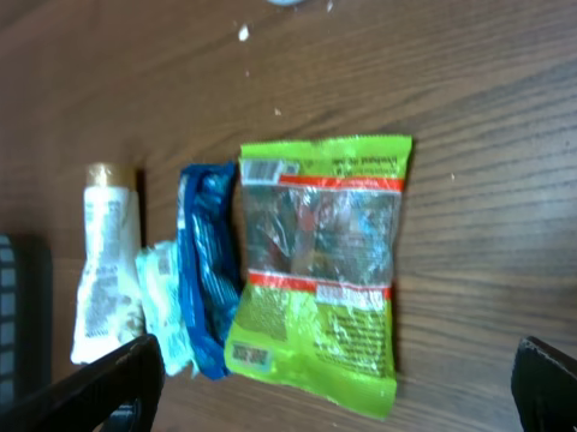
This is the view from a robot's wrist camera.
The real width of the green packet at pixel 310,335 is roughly 0.10 m.
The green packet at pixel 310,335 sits 0.27 m from the camera.
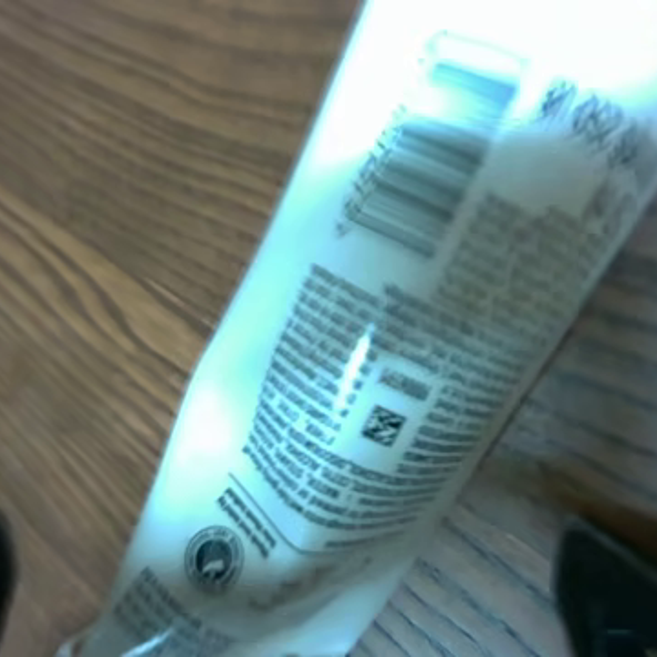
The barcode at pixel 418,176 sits 0.07 m from the camera.
